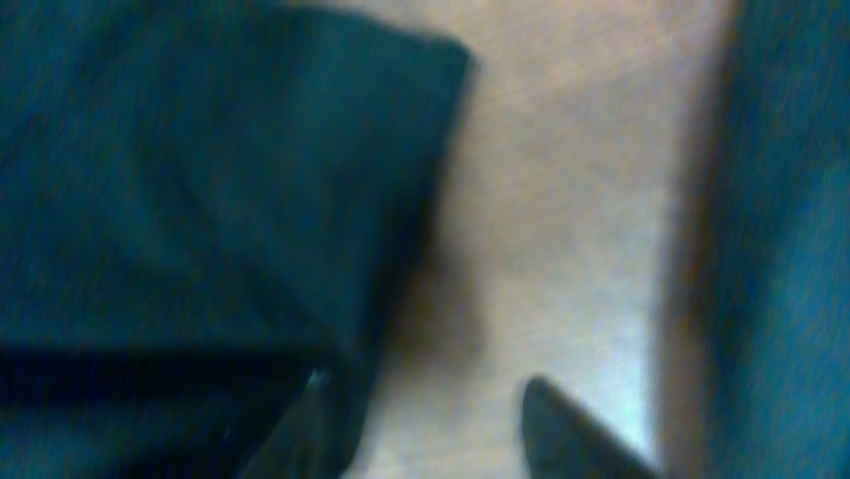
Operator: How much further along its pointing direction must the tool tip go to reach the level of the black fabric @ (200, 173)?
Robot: approximately 5.5 centimeters
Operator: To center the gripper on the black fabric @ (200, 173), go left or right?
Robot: left
